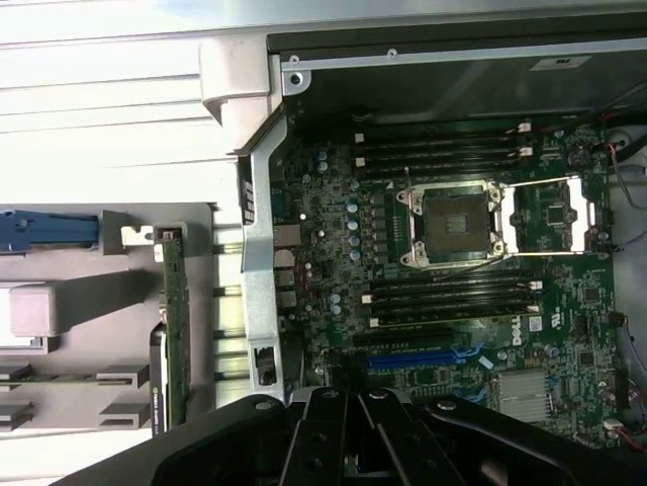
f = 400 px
- the spot at (455, 441) depth estimate: 9.7 centimeters
- distance the spot at (412, 200) to the spot at (210, 302): 20.5 centimeters
- depth of the spot at (443, 359): 35.2 centimeters
- the spot at (407, 164) ↔ the spot at (455, 441) distance: 28.2 centimeters
